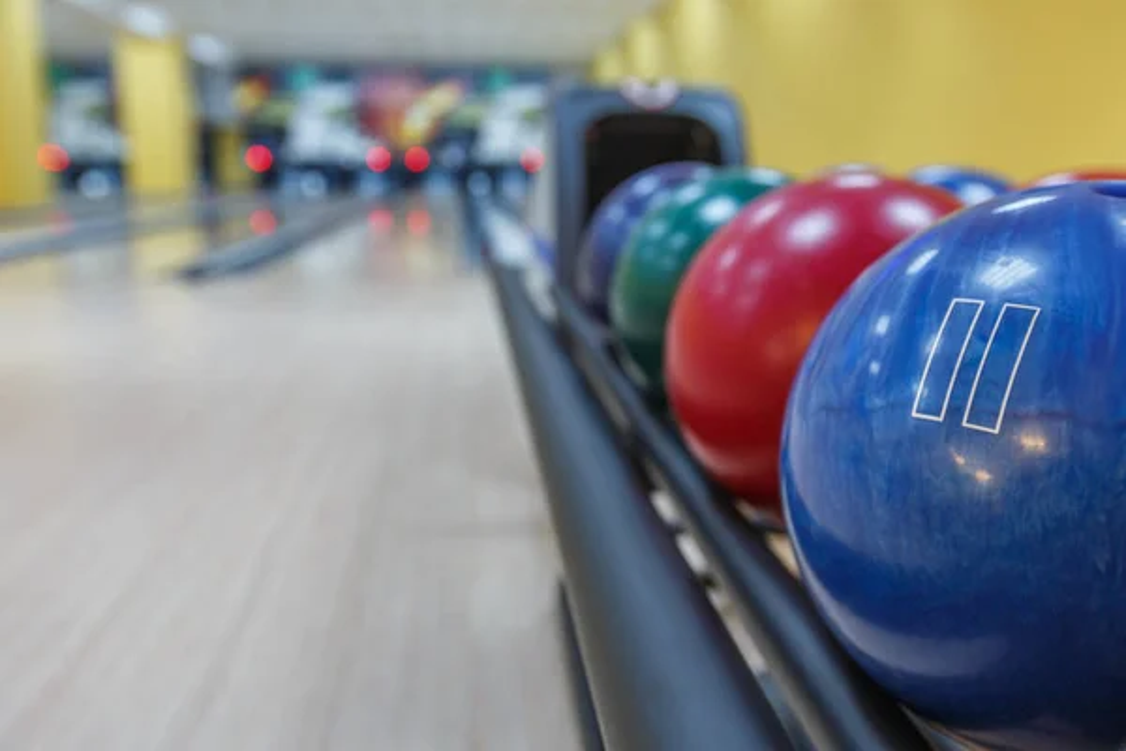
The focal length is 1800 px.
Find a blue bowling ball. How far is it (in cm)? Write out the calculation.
Pixel: (622, 226)
Edges: (577, 295), (670, 162)
Apparent size = sqrt((670 - 577)^2 + (295 - 162)^2) = 162 px
Real size: about 17.2 cm
Distance from the camera = focal length * real size / apparent size = 1800 * 17.2 / 162 = 191.1 cm
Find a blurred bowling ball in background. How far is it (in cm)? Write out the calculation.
Pixel: (774, 312)
Edges: (691, 447), (860, 173)
Apparent size = sqrt((860 - 691)^2 + (447 - 173)^2) = 322 px
Real size: about 23.4 cm
Distance from the camera = focal length * real size / apparent size = 1800 * 23.4 / 322 = 130.8 cm
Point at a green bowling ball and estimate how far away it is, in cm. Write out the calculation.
Pixel: (670, 261)
Edges: (623, 365), (730, 168)
Apparent size = sqrt((730 - 623)^2 + (365 - 168)^2) = 224 px
Real size: about 19.7 cm
Distance from the camera = focal length * real size / apparent size = 1800 * 19.7 / 224 = 158.3 cm
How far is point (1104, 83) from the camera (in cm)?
267.8
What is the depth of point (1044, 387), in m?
1.015
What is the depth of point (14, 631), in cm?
134.8
